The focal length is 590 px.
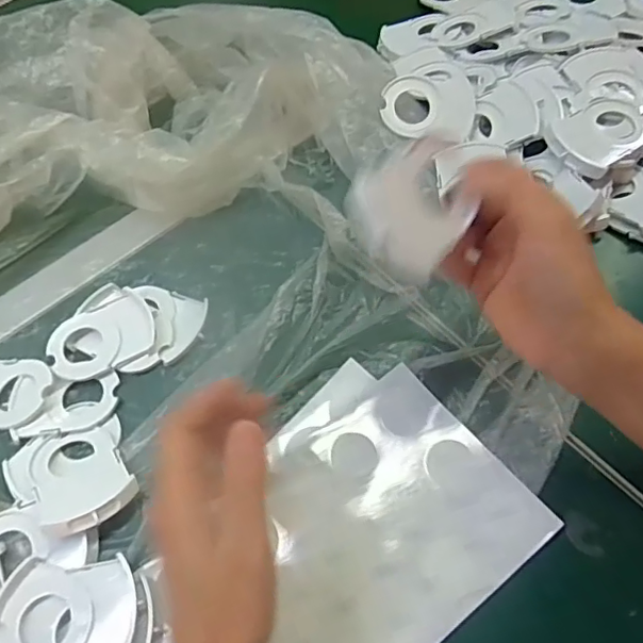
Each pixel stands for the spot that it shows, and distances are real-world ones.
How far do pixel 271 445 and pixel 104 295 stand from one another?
184mm

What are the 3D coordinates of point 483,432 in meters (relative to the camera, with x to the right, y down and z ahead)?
(0.105, 0.072, 0.383)

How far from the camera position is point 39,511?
36.4 centimetres

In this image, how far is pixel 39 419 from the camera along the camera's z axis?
414 millimetres

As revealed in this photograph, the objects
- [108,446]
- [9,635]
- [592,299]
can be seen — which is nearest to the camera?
[592,299]

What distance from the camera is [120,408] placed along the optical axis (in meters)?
0.42

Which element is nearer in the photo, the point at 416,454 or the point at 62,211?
the point at 416,454

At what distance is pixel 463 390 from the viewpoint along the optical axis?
0.40 m

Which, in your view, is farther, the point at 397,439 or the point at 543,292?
the point at 397,439

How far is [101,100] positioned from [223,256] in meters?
0.16

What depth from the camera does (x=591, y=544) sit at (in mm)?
343

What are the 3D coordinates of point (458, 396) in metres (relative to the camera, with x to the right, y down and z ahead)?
(0.092, 0.050, 0.398)

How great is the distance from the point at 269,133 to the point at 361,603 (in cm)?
36.0

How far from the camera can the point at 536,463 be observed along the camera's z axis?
0.37 metres

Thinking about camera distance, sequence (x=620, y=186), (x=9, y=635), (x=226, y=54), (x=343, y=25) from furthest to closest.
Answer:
(x=343, y=25), (x=226, y=54), (x=620, y=186), (x=9, y=635)

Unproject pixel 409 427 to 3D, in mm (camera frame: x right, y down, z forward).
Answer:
(57, 69, 388)

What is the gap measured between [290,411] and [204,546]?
15.2cm

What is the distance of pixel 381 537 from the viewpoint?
0.35 meters

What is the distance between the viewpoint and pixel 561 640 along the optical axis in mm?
325

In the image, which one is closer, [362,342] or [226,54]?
[362,342]

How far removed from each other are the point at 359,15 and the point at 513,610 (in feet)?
2.63

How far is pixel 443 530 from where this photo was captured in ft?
1.17

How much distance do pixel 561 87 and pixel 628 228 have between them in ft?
0.44
